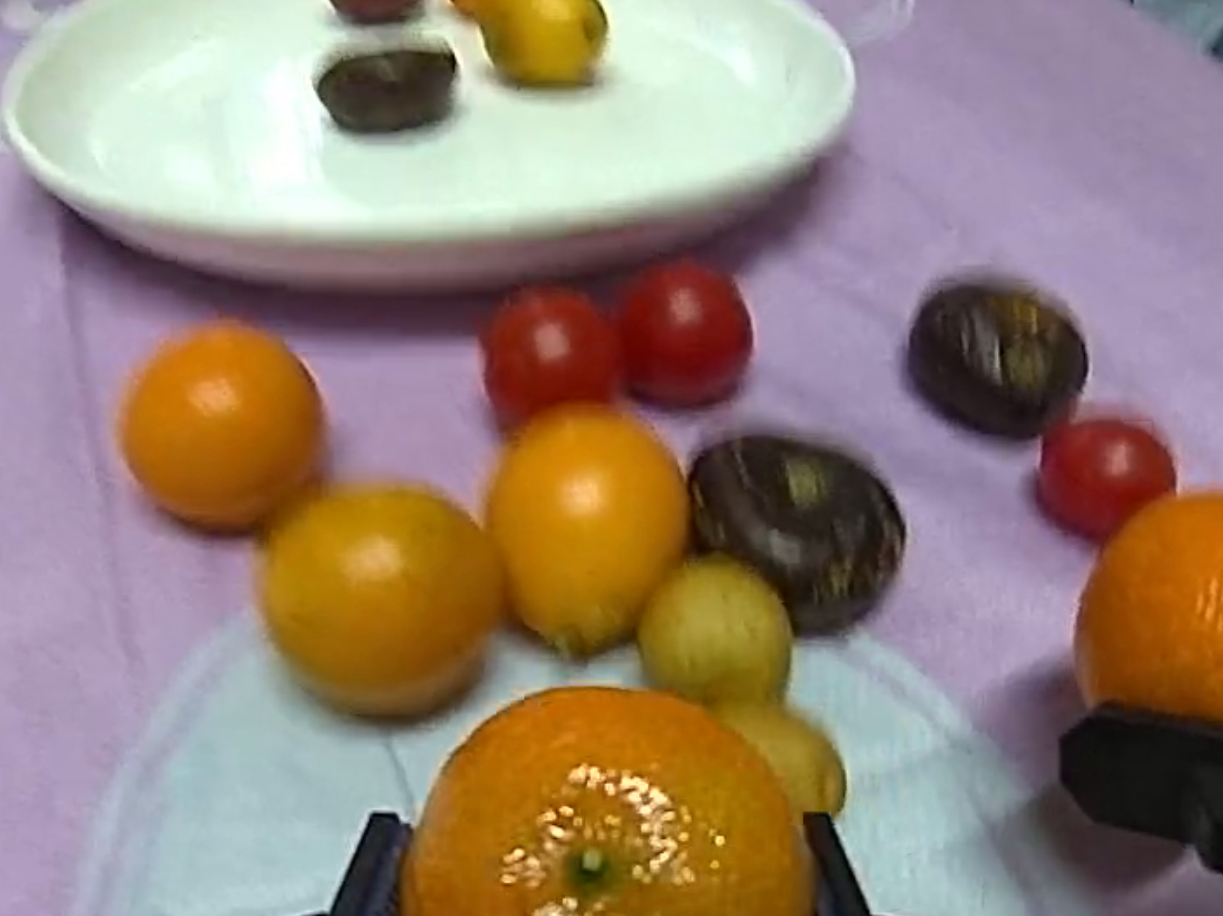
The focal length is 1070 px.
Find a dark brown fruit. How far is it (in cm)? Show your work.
Position in the image: (812, 518)
Edge pixels: (712, 444), (884, 591)
Span in pixels = √((884 − 712)² + (591 − 444)²) = 226 px
Physical span ≈ 4.1 cm
Distance = focal length × physical span ÷ span in pixels = 1070 × 4.1 ÷ 226 = 19.4 cm
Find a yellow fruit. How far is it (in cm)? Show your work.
Position in the image: (715, 634)
Edge pixels: (638, 630), (791, 630)
Span in pixels = 791 − 638 = 153 px
Physical span ≈ 2.5 cm
Distance = focal length × physical span ÷ span in pixels = 1070 × 2.5 ÷ 153 = 17.5 cm
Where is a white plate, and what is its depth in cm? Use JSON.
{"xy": [162, 108], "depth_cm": 30.0}
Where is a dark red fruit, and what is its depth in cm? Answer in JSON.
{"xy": [1101, 471], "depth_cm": 20.2}
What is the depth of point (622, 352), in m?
0.222
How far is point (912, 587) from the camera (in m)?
0.202
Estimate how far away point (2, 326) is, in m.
0.231
